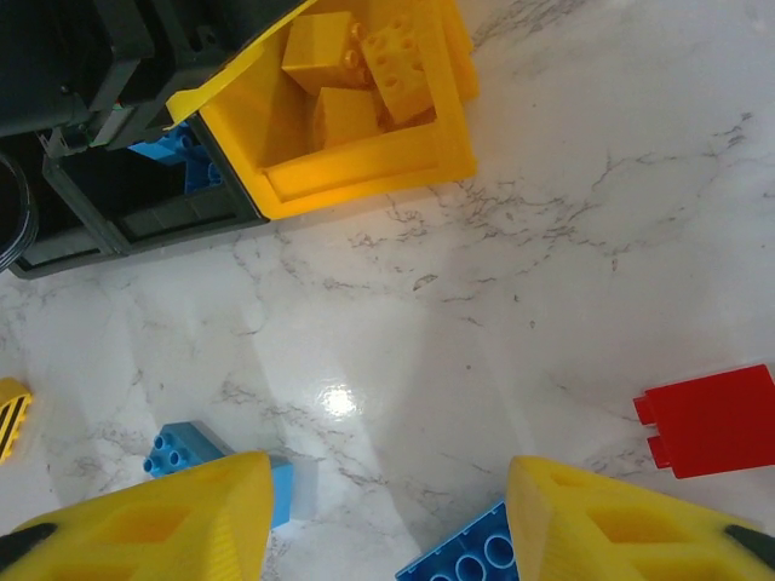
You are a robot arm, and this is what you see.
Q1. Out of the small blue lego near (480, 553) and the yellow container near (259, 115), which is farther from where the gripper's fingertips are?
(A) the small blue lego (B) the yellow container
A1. B

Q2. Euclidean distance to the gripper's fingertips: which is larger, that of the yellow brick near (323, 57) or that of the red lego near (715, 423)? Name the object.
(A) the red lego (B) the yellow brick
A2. B

